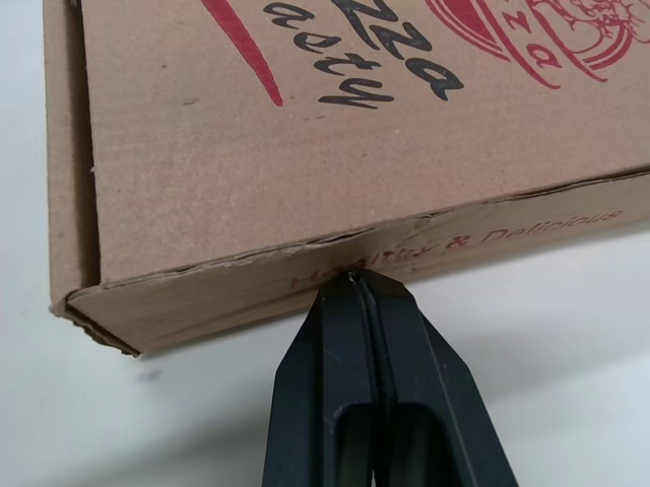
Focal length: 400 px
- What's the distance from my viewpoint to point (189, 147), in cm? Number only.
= 8.0
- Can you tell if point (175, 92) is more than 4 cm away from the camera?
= yes
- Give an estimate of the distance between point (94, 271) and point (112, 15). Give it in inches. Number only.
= 2.6
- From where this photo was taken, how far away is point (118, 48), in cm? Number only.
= 9.0
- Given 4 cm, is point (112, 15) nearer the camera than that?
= no
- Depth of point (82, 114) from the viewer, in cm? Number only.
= 8.5
